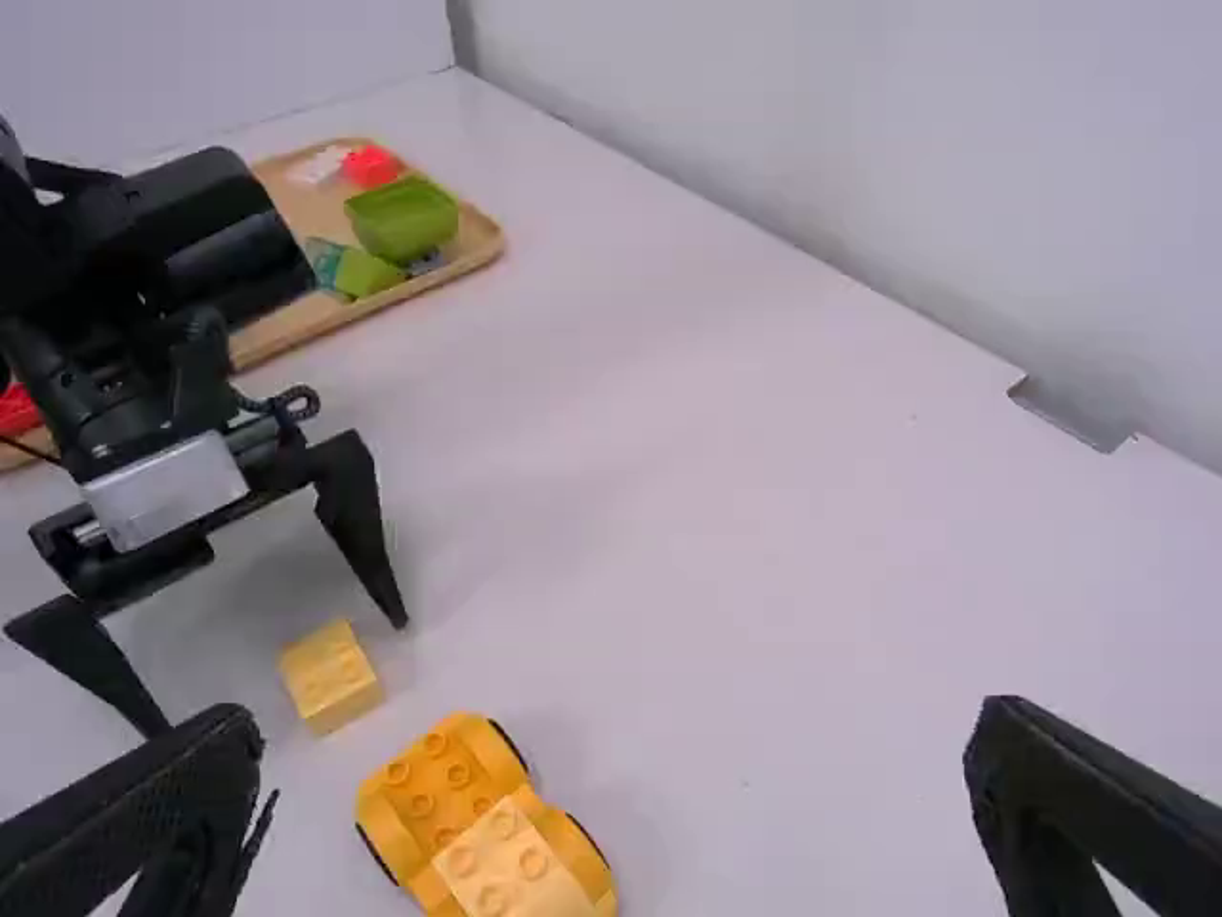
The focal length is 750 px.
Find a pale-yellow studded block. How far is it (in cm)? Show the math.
Position in the image: (329, 677)
Edges: (307, 637), (351, 720)
Size in the image = sqrt((351 - 307)^2 + (720 - 637)^2) = 94 px
Actual size: about 4.0 cm
Depth = focal length * actual size / size in the image = 750 * 4.0 / 94 = 31.9 cm
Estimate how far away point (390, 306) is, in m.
0.525
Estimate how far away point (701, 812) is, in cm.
28.5
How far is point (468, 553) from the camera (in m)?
0.375
